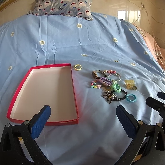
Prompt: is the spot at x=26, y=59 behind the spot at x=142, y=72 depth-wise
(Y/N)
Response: Y

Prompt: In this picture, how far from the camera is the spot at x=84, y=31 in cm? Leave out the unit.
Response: 54.4

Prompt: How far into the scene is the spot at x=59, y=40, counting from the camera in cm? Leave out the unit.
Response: 51.3

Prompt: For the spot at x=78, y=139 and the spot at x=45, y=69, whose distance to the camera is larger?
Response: spot at x=45, y=69

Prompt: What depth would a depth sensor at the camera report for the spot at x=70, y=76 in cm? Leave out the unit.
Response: 32.8

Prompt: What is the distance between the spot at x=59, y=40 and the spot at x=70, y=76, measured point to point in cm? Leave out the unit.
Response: 36.8

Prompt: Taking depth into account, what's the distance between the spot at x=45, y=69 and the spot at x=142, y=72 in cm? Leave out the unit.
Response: 51.7

